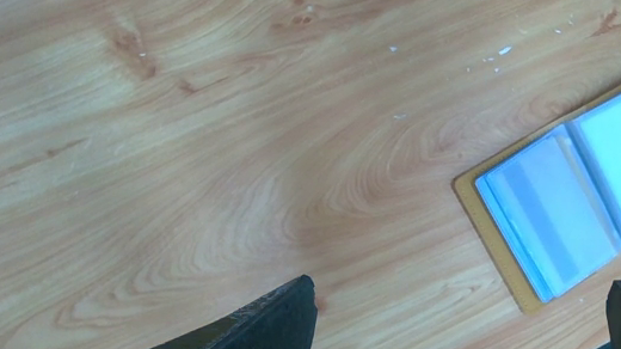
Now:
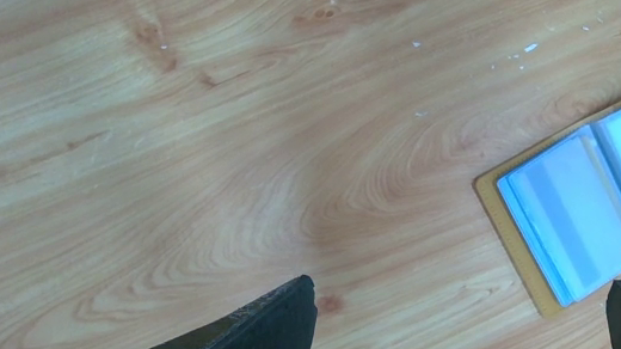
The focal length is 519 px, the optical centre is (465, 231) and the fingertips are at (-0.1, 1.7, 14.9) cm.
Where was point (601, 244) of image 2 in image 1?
[579, 240]
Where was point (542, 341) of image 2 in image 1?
[524, 337]
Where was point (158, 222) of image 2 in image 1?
[139, 228]
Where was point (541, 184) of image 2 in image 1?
[518, 183]
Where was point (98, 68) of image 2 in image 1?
[76, 76]
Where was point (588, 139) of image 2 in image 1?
[562, 138]
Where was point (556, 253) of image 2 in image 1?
[535, 250]
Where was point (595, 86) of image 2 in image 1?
[568, 87]
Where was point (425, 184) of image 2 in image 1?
[405, 185]
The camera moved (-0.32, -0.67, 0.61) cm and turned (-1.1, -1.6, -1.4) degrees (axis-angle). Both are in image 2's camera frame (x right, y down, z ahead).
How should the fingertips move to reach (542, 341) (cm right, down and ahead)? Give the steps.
Same point in image 1: (524, 337)
Lens distortion: small
Corrected for the turn = (524, 337) rotated by (1.1, 1.6, 1.4) degrees = (536, 329)
Shift in y = 329 - 341 = -12 px
Pixels from centre = 329 - 231 = 98 px
Depth = (focal length * move down - pixels from centre * move ahead) / shift = (519 * (-0.67) - 98 * 0.61) / (-12) = (-347.73 - 59.78) / (-12) = -407.51 / (-12) = 34.0 cm
Right of the camera = (x - centre x) * depth / focal length = (542 - 465) * 34.0 / 519 = 5.0 cm
Down from the camera = (y - centre y) * depth / focal length = (341 - 231) * 34.0 / 519 = 7.2 cm
Offset = (right, down, depth) - fingertips = (5.0, 7.2, 34.0) - (-0.1, 1.7, 14.9) = (5.1, 5.5, 19.1) cm
Between the fingers? no
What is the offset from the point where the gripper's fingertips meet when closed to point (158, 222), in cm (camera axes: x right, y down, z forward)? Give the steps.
Same point in image 1: (139, 228)
Lens distortion: small, but the parallax is too slight for a reliable depth
Estimated depth: about 28.2 cm
Right of the camera: about -16.9 cm
Down from the camera: about -0.4 cm
Offset = (right, down, depth) - fingertips = (-16.9, -0.4, 28.2) - (-0.1, 1.7, 14.9) = (-16.8, -2.1, 13.3) cm
Between the fingers? no
